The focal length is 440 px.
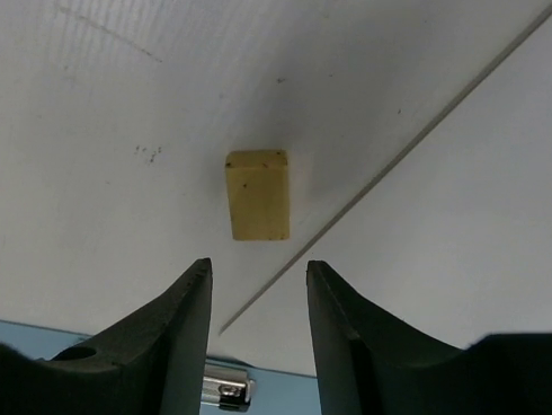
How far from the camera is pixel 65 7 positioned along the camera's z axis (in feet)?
0.427

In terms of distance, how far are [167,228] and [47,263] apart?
0.061 metres

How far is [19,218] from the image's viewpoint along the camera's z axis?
178mm

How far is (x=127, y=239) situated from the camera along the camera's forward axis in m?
0.183

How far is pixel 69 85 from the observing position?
0.145 metres

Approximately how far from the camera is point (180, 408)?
3.55 inches

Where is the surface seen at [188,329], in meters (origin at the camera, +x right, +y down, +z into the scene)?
(-0.020, 0.028, 0.101)

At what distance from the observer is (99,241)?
18.5 cm

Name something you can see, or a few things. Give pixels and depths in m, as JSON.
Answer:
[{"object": "tan block eraser", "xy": [258, 194], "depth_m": 0.155}]

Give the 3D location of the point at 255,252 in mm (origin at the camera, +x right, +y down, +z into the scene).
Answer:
(-9, 19, 186)

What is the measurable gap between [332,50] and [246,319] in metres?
0.129

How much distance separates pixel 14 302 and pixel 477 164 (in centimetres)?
21.3

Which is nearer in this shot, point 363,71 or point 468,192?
point 363,71

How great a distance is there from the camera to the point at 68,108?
0.491 feet

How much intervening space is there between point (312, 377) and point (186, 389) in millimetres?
152

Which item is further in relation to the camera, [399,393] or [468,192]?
[468,192]

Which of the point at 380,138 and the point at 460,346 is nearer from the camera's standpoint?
the point at 380,138

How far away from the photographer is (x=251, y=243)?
18.3 cm
